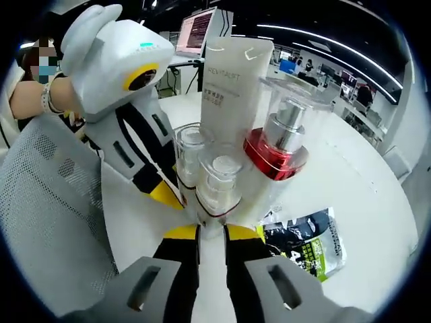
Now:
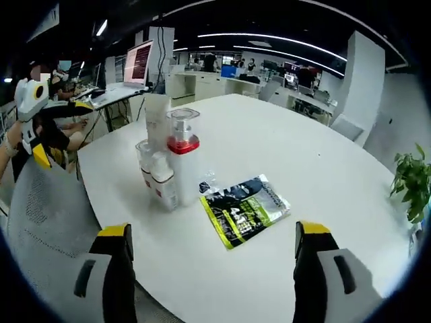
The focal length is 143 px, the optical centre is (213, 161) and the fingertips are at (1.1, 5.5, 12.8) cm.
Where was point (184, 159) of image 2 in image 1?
[274, 190]
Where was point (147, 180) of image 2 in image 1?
[186, 196]
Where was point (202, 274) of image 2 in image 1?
out of view
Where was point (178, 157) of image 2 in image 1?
[263, 181]
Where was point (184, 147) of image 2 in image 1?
[284, 168]
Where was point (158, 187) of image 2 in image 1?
[206, 220]
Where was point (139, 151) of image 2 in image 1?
[179, 144]
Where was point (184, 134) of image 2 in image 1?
[291, 139]
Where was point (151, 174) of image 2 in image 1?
[197, 194]
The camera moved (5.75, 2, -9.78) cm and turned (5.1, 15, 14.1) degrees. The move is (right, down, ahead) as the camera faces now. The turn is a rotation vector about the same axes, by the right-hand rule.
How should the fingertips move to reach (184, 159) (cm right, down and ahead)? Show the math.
Match in image 1: (274, 190)
Lens distortion: small
Corrected for the turn = (274, 190) rotated by (-5.1, -15, -14.1) degrees = (241, 190)
Shift in x = 241 - 184 = 57 px
Pixels from centre = 241 - 213 = 28 px
Depth = (focal length * move right - pixels from centre * move ahead) / shift = (143 * 5.75 - 28 * (-9.78)) / 57 = (822.25 - (-273.84)) / 57 = 1096.09 / 57 = 19.2 cm
Right of the camera = (x - centre x) * depth / focal length = (184 - 213) * 19.2 / 143 = -3.9 cm
Down from the camera = (y - centre y) * depth / focal length = (159 - 161) * 19.2 / 143 = -0.3 cm
Offset = (right, down, depth) - fingertips = (-3.9, -0.3, 19.2) - (1.1, 5.5, 12.8) = (-5.0, -5.8, 6.4) cm
Between the fingers? no
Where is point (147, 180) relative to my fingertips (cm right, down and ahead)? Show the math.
Match in image 1: (186, 196)
Lens distortion: small
Corrected for the turn = (186, 196) rotated by (-5.1, -15, -14.1) degrees = (156, 224)
Shift in y = 224 - 180 = 44 px
Pixels from centre = 224 - 161 = 63 px
Depth = (focal length * move down - pixels from centre * move ahead) / shift = (143 * 2 - 63 * (-9.78)) / 44 = (286 - (-616.14)) / 44 = 902.14 / 44 = 20.5 cm
Right of the camera ≈ -10.3 cm
Down from the camera ≈ 2.9 cm
Offset = (right, down, depth) - fingertips = (-10.3, 2.9, 20.5) - (1.1, 5.5, 12.8) = (-11.4, -2.6, 7.7) cm
Between the fingers? no
